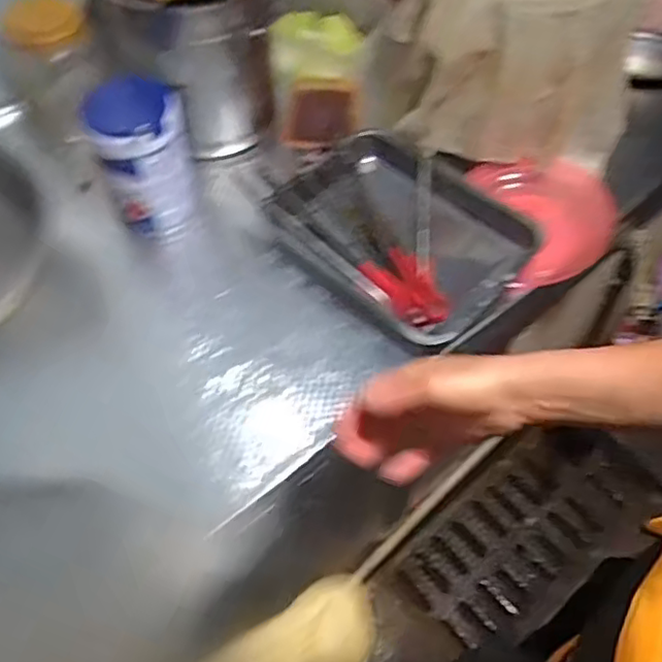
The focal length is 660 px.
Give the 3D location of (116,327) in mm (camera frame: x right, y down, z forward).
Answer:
(-278, -5, 854)

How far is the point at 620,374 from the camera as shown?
0.444 metres

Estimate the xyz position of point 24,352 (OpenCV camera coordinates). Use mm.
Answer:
(-377, 26, 811)

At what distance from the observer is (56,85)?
1.012 m

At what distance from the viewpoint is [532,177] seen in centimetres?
96.6

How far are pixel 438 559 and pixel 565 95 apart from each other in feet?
3.168

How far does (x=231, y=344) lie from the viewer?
866 millimetres

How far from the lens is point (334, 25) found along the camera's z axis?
46.09 inches

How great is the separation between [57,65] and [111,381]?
498mm

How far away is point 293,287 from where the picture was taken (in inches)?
35.35

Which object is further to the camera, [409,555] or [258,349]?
[409,555]

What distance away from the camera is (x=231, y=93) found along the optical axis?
0.985 metres

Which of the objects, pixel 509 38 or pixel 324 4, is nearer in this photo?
pixel 509 38

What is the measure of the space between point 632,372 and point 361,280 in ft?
1.537

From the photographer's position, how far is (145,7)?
839mm

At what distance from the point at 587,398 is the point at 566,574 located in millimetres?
1078

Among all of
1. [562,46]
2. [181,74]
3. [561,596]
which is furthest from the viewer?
[561,596]

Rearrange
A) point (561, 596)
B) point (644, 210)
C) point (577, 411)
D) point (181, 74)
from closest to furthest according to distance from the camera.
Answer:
point (577, 411) → point (181, 74) → point (644, 210) → point (561, 596)

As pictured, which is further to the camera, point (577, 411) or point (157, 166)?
point (157, 166)

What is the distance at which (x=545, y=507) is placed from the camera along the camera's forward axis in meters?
1.443

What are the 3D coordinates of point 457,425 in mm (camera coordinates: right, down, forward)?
(91, 68, 477)

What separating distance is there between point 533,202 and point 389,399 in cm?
56.0

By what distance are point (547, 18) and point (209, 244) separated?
0.546m
